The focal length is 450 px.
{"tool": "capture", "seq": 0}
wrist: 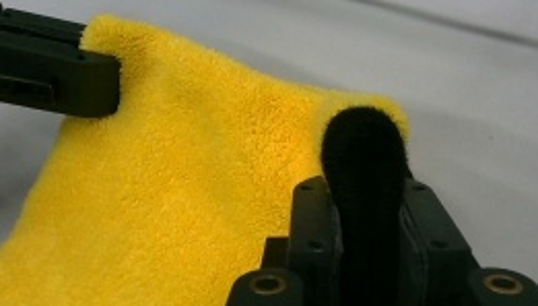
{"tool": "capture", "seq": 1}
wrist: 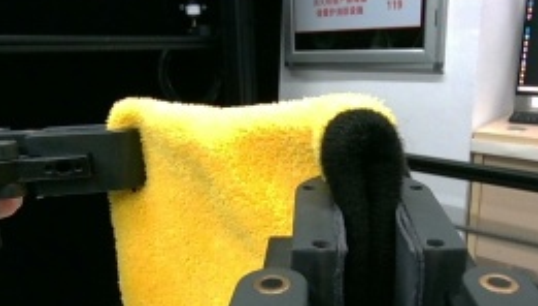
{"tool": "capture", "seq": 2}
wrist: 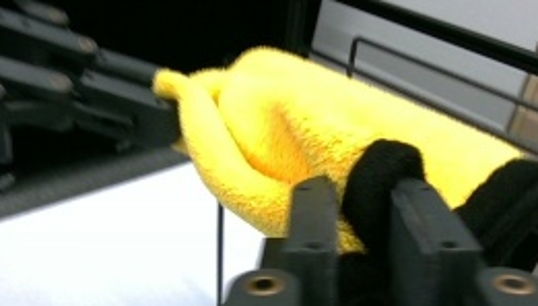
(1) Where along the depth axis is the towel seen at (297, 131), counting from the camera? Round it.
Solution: 0.12 m.
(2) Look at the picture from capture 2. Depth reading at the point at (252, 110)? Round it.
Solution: 0.15 m.
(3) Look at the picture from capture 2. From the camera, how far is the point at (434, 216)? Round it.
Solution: 0.08 m.
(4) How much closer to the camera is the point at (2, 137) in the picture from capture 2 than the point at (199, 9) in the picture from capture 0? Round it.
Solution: 0.05 m.
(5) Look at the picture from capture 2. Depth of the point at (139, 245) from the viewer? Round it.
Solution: 0.49 m.
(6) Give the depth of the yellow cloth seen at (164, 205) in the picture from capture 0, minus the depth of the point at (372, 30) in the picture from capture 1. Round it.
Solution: -1.31 m.
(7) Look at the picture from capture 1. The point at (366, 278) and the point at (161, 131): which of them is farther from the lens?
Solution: The point at (161, 131).
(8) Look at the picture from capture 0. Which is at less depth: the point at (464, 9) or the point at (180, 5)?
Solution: The point at (464, 9).
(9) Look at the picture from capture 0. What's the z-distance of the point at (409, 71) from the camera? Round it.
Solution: 0.16 m.
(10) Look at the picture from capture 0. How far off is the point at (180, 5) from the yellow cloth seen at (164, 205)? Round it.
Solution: 0.13 m.
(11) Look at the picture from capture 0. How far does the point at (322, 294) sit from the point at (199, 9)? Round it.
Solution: 0.20 m.
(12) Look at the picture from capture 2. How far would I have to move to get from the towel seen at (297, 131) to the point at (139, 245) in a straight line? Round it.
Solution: 0.41 m.
